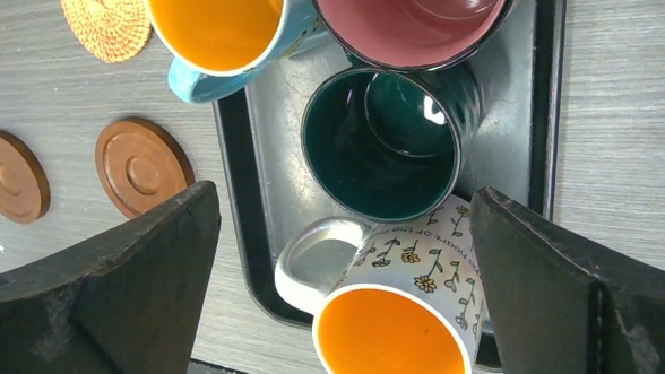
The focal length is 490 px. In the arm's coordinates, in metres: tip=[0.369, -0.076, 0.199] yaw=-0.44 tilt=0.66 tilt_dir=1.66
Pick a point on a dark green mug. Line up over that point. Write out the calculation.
Dark green mug: at (390, 122)
Spot straight below the gripper: (455, 78)
Offset right in the picture ≈ -0.041 m
Offset up in the picture ≈ -0.033 m
Picture right, in the arm's axes = (cos(yaw), sin(yaw)) = (cos(-0.44), sin(-0.44)) = (0.905, -0.426)
Picture up, in the arm's axes = (-sin(yaw), cos(yaw)) = (0.426, 0.905)
Move = offset right × picture right + offset up × picture up = -0.041 × (0.905, -0.426) + (-0.033) × (0.426, 0.905) = (-0.051, -0.012) m
New position = tip + move = (0.369, -0.076) + (-0.051, -0.012) = (0.318, -0.088) m
Length of the move = √((-0.051)² + (-0.012)²) = 0.052 m
Lined up to begin with (within 0.02 m)? 0.052 ≥ 0.02, so no
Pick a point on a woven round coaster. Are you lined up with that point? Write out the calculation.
Woven round coaster: at (104, 10)
Spot straight below the gripper: (455, 78)
Offset right in the picture ≈ -0.292 m
Offset up in the picture ≈ 0.037 m
Picture right, in the arm's axes = (cos(yaw), sin(yaw)) = (cos(-0.44), sin(-0.44)) = (0.905, -0.426)
Picture up, in the arm's axes = (-sin(yaw), cos(yaw)) = (0.426, 0.905)
Move = offset right × picture right + offset up × picture up = -0.292 × (0.905, -0.426) + 0.037 × (0.426, 0.905) = (-0.248, 0.158) m
New position = tip + move = (0.369, -0.076) + (-0.248, 0.158) = (0.121, 0.082) m
Length of the move = √((-0.248)² + 0.158²) = 0.294 m
Lined up (within 0.02 m)? 0.294 ≥ 0.02, so no
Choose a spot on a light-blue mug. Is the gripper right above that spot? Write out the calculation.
Light-blue mug: at (231, 10)
Spot straight below the gripper: (455, 78)
Offset right in the picture ≈ -0.122 m
Offset up in the picture ≈ 0.044 m
Picture right, in the arm's axes = (cos(yaw), sin(yaw)) = (cos(-0.44), sin(-0.44)) = (0.905, -0.426)
Picture up, in the arm's axes = (-sin(yaw), cos(yaw)) = (0.426, 0.905)
Move = offset right × picture right + offset up × picture up = -0.122 × (0.905, -0.426) + 0.044 × (0.426, 0.905) = (-0.092, 0.092) m
New position = tip + move = (0.369, -0.076) + (-0.092, 0.092) = (0.277, 0.016) m
Length of the move = √((-0.092)² + 0.092²) = 0.130 m
Lined up (within 0.02 m)? 0.130 ≥ 0.02, so no
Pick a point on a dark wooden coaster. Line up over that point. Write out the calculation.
Dark wooden coaster: at (145, 171)
Spot straight below the gripper: (455, 78)
Offset right in the picture ≈ -0.279 m
Offset up in the picture ≈ -0.108 m
Picture right, in the arm's axes = (cos(yaw), sin(yaw)) = (cos(-0.44), sin(-0.44)) = (0.905, -0.426)
Picture up, in the arm's axes = (-sin(yaw), cos(yaw)) = (0.426, 0.905)
Move = offset right × picture right + offset up × picture up = -0.279 × (0.905, -0.426) + (-0.108) × (0.426, 0.905) = (-0.299, 0.021) m
New position = tip + move = (0.369, -0.076) + (-0.299, 0.021) = (0.070, -0.055) m
Length of the move = √((-0.299)² + 0.021²) = 0.300 m
Lined up to begin with (within 0.02 m)? 0.300 ≥ 0.02, so no
